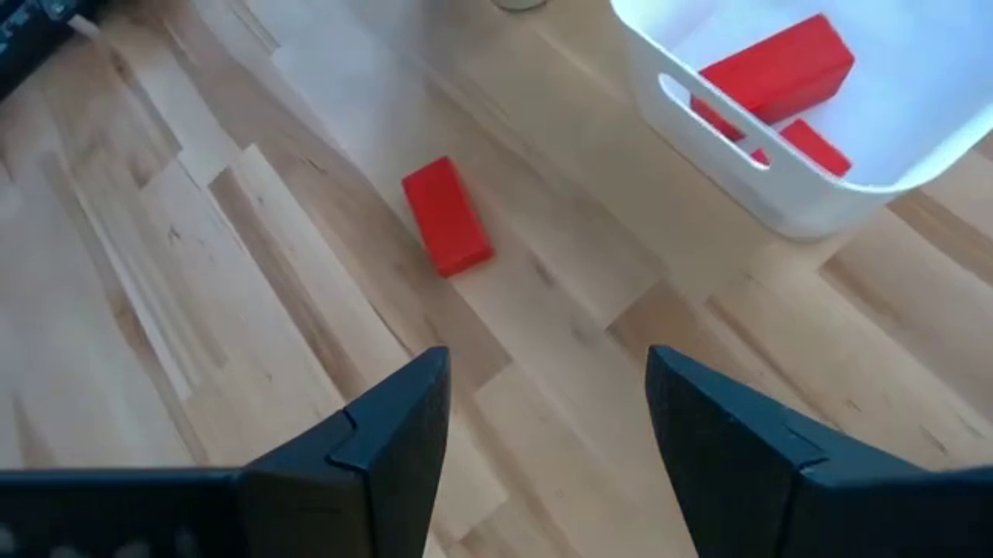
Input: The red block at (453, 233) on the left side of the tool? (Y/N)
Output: Y.
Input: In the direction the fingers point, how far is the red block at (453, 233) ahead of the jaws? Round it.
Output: 17 cm in the pointing direction.
